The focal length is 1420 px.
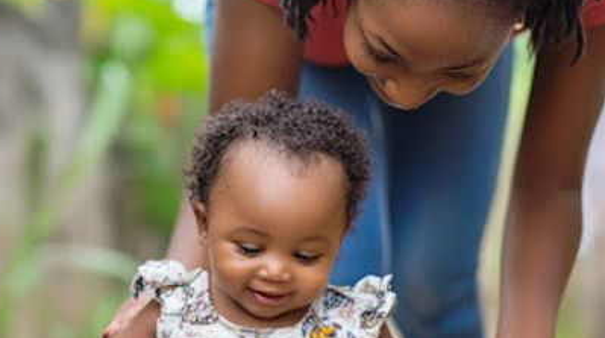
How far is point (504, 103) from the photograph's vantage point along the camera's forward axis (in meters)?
2.42

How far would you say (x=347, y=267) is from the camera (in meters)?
2.18

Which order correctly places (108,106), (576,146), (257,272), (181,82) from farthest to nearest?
1. (181,82)
2. (108,106)
3. (576,146)
4. (257,272)

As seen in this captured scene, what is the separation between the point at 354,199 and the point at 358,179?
0.09 feet

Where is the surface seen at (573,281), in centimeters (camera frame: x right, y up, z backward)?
(154, -64, -811)

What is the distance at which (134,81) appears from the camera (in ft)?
25.1

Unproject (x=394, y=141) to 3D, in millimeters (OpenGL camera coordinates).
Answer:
(159, 47, -2458)

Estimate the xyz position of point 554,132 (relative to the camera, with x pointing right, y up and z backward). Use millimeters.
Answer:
(351, 51, -1997)

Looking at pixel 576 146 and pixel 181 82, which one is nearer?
pixel 576 146

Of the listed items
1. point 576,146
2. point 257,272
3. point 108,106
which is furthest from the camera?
point 108,106

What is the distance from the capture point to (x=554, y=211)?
2027 millimetres

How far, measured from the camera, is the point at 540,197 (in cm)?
203

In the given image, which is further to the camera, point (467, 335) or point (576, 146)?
point (467, 335)

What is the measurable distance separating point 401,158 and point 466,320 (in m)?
0.32

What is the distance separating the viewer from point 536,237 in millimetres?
2022

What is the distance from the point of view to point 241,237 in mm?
1720

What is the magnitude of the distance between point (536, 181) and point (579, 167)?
6 centimetres

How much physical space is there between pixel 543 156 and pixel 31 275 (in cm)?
355

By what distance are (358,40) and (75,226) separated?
4999mm

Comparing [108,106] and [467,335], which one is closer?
[467,335]

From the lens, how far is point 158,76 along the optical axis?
24.8 ft

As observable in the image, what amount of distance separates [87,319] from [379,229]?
14.7 feet

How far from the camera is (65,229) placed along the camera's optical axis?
254 inches
